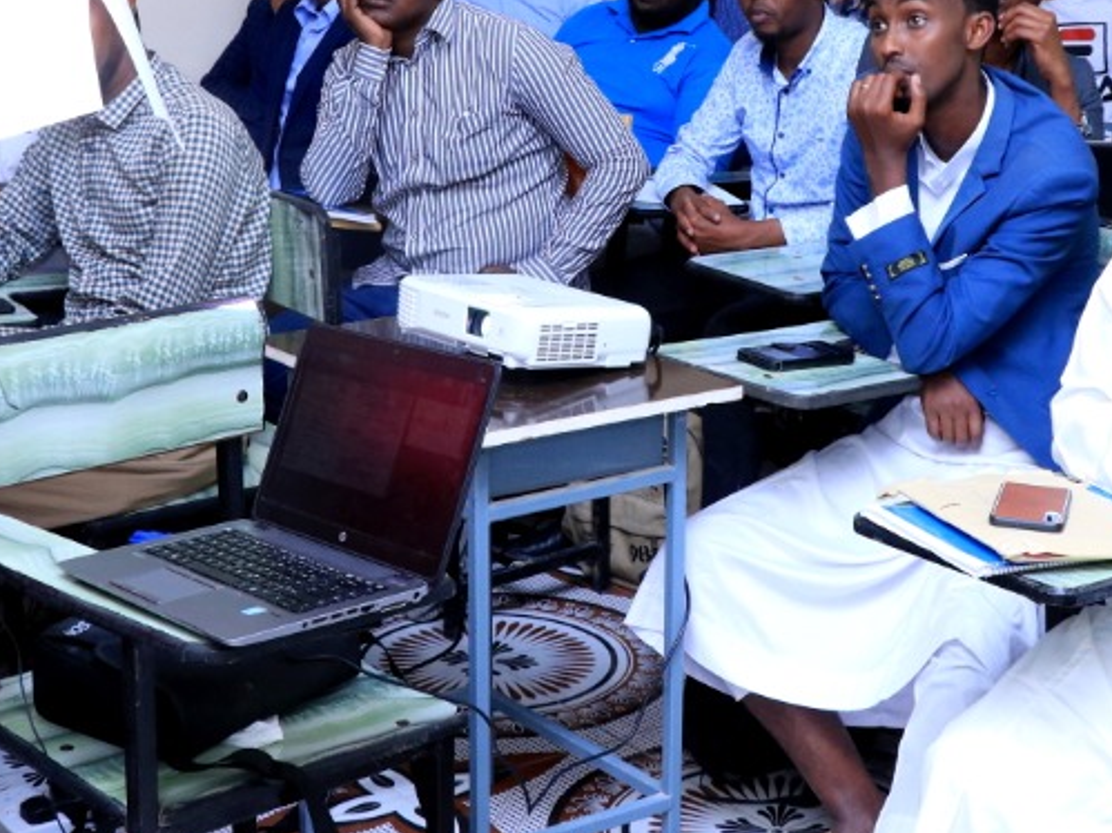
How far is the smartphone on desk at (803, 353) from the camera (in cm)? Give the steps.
Edge pixels: (737, 358), (856, 352)
True span ≈ 19.2 cm
Span in the image = √((856 − 737)² + (358 − 352)²) = 119 px
Focal length ≈ 1970 px
Distance = focal length × true span ÷ span in the image = 1970 × 19.2 ÷ 119 = 317.8 cm
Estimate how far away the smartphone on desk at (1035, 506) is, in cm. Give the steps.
Edge pixels: (993, 504), (1069, 510)
True span ≈ 8.8 cm
Span in the image = √((1069 − 993)² + (510 − 504)²) = 76 px
Distance = focal length × true span ÷ span in the image = 1970 × 8.8 ÷ 76 = 228.1 cm
